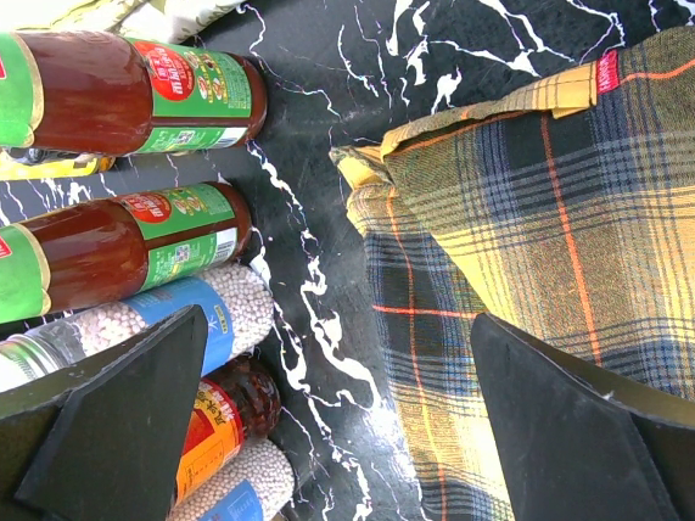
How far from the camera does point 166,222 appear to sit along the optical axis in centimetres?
24.5

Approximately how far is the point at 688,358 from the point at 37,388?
0.636 feet

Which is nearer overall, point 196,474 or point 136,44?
point 136,44

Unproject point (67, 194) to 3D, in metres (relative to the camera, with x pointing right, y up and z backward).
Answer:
(-0.238, 0.056, -0.398)

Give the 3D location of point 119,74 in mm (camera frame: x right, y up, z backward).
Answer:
(-94, 77, -194)

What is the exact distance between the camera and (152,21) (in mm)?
278

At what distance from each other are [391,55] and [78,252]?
173 millimetres

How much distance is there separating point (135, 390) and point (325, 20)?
0.213 meters

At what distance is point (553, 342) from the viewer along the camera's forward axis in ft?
0.592

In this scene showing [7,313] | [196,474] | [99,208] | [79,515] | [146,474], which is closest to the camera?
[79,515]

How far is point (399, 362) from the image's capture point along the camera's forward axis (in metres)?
0.240

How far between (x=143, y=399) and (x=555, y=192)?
144 mm

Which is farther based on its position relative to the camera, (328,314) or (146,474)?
(328,314)

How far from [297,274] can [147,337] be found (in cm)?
18.4

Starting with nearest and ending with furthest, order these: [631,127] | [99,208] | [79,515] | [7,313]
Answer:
[79,515], [631,127], [7,313], [99,208]

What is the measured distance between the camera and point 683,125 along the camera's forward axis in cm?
14.7

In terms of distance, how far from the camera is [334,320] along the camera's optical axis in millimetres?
290

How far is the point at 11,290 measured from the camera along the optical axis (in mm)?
187

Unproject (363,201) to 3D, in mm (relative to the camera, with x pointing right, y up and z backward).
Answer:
(8, 30, -242)

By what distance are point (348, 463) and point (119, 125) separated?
24.3cm

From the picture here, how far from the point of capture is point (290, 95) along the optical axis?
0.267 metres

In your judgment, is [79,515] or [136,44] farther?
[136,44]

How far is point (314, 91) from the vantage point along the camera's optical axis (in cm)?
25.9
